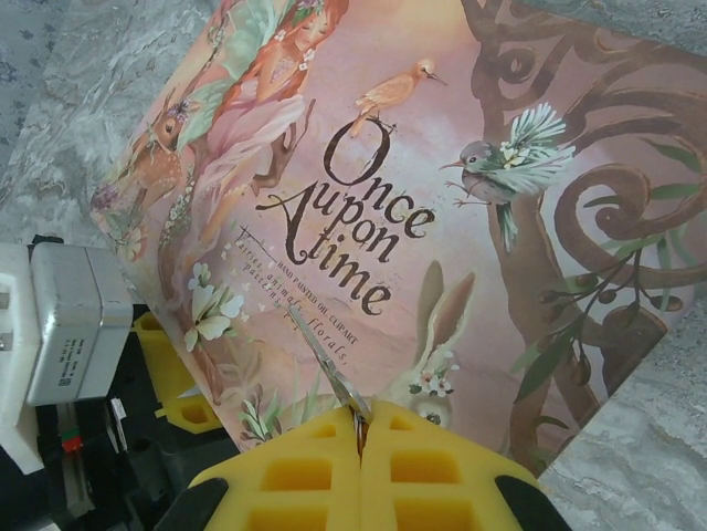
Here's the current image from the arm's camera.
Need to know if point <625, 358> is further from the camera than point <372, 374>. No.
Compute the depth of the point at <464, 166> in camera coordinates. Approximately 0.136 meters.
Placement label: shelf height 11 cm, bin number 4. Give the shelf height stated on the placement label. 11 cm
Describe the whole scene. A pink illustrated sheet with fairy-tale artwork lies on a grey, marble-patterned surface. Yellow gripper jaws with black parts reach in from the bottom edge, holding a pointed metal tool over the sheet. Some white, silver and black equipment sits at the left.
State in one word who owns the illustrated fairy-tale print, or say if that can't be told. Unknown
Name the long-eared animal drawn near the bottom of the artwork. A rabbit
